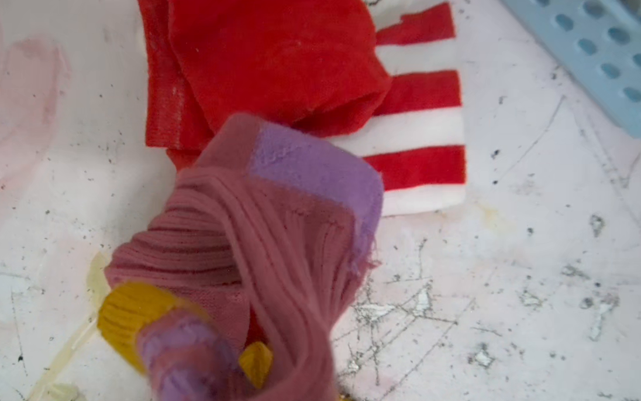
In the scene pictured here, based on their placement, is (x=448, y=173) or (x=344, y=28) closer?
(x=344, y=28)

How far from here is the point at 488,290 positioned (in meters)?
0.22

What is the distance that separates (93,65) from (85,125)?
0.088ft

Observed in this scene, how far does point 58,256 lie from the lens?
17.9cm

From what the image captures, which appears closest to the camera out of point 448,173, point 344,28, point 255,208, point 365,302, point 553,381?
point 255,208

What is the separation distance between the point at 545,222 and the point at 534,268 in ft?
0.08

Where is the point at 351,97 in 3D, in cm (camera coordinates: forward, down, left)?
(14.8, -3.5, -1.0)

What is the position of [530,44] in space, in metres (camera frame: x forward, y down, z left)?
(0.215, -0.073, -0.103)

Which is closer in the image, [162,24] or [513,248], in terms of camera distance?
[162,24]

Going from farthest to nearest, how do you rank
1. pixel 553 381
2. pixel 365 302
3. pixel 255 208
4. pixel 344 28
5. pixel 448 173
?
pixel 553 381, pixel 365 302, pixel 448 173, pixel 344 28, pixel 255 208

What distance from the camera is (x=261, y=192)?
11.1cm

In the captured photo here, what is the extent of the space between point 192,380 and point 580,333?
23.0 centimetres

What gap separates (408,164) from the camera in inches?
6.88

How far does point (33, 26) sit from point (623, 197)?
0.31m

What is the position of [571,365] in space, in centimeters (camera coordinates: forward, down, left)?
(23.4, 8.4, -13.4)

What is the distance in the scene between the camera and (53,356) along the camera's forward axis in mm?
182

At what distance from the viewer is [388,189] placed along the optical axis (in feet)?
0.58

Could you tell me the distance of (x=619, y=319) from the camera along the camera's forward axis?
237 mm

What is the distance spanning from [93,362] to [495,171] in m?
0.23

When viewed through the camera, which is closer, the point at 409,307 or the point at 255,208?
the point at 255,208

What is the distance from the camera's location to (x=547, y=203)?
22.4cm

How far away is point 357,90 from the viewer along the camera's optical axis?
14.7 centimetres

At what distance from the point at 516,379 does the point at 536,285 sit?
49 millimetres
